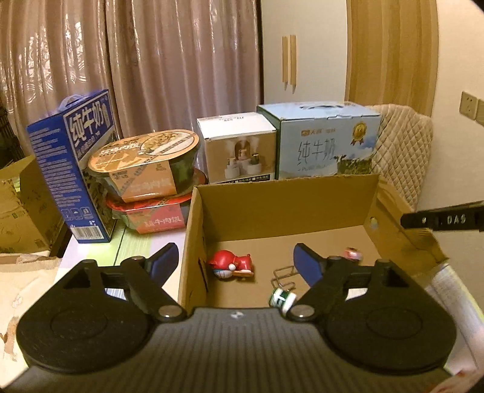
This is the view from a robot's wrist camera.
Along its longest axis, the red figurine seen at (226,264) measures 65 mm.
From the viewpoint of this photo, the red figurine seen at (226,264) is 330 mm away.
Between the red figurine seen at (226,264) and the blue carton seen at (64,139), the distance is 331 mm.
